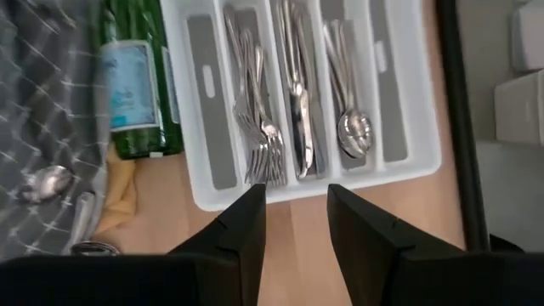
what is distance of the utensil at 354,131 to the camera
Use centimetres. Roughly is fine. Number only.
35
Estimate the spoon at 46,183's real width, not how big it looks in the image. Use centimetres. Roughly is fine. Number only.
4
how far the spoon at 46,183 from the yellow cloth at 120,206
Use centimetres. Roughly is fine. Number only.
9
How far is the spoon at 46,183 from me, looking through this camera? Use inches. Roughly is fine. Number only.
13
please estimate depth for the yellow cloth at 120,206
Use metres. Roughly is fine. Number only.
0.36
